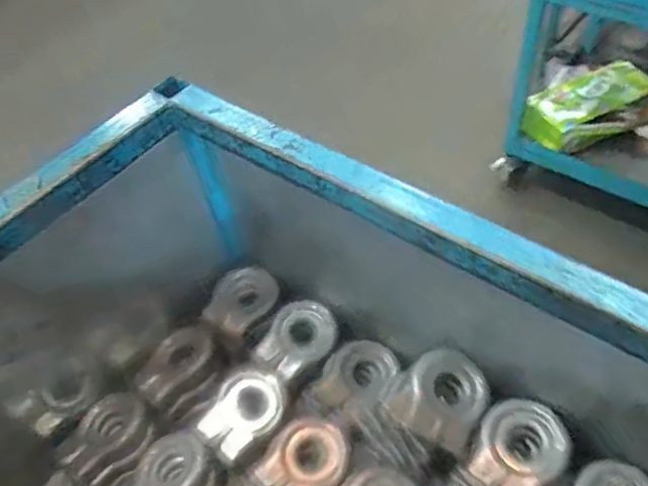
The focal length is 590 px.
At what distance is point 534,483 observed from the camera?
62.8 cm

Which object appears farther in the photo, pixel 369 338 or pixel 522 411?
pixel 369 338

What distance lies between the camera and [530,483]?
62.8 centimetres

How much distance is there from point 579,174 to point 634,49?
571 millimetres

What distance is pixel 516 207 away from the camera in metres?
1.947

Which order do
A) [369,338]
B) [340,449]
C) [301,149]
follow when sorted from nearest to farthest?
[301,149] → [340,449] → [369,338]

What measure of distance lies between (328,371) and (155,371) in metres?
0.242

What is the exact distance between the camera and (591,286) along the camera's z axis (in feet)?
1.587

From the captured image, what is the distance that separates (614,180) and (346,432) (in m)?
1.339

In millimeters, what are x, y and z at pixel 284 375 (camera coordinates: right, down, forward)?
(-56, 187, 830)

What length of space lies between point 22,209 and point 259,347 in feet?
1.197

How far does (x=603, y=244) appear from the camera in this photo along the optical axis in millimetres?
1853

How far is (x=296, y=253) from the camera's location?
91.1cm

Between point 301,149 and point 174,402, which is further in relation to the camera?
point 174,402

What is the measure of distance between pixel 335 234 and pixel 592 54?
1551 mm

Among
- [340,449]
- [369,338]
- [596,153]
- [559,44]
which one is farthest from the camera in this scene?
[559,44]

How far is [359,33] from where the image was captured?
5.562ft

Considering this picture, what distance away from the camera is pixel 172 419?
79.9cm

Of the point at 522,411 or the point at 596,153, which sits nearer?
the point at 522,411

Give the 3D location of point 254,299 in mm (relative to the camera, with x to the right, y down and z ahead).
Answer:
(-104, 85, 889)

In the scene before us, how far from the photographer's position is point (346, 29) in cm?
166.6

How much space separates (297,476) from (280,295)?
263mm

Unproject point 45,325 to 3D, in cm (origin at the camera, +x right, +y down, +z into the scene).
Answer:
(-32.0, 9.5, 69.2)
